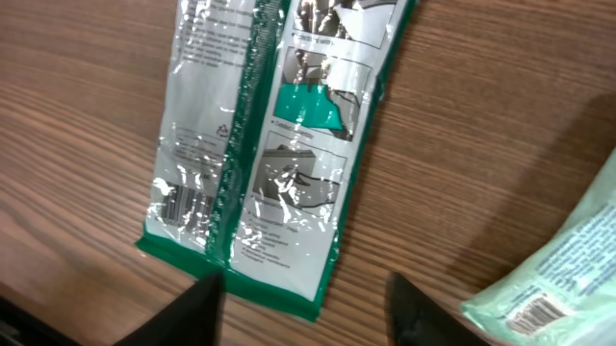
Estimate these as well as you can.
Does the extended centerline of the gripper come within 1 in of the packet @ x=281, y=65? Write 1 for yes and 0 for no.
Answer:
0
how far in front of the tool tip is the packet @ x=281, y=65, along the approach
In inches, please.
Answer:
4.2
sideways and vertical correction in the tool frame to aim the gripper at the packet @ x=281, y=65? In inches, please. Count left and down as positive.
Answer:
(0.5, -2.1)
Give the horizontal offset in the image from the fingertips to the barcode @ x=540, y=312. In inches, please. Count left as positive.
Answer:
-4.2
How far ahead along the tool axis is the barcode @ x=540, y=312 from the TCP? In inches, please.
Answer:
1.2
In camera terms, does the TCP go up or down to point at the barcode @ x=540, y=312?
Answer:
down
